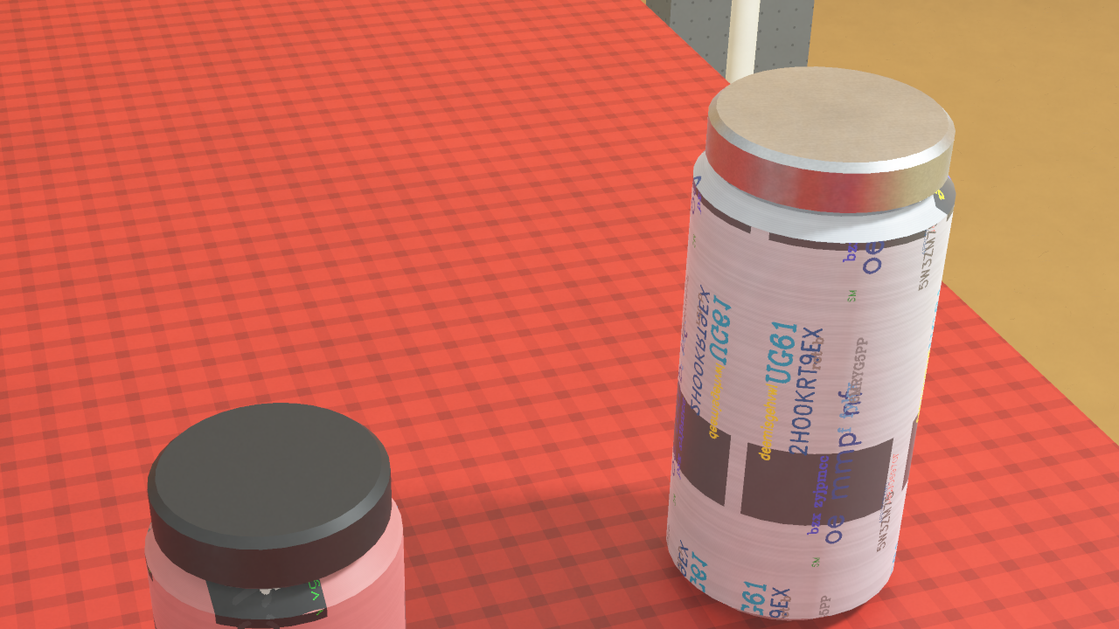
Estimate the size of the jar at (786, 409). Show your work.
Physical size ≈ 15.7 cm
Edge pixels: (752, 614), (843, 69)
Size in the image = √((843 − 752)² + (614 − 69)²) = 553 px
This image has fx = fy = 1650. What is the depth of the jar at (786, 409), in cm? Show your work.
Distance from the camera = focal length × physical size / size in the image = 1650 × 15.7 / 553 = 46.8 cm
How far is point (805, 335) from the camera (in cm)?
42.8
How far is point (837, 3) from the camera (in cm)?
262.7
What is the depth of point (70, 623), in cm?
47.7
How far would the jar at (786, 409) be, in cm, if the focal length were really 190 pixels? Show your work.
Distance from the camera = focal length × physical size / size in the image = 190 × 15.7 / 553 = 5.4 cm
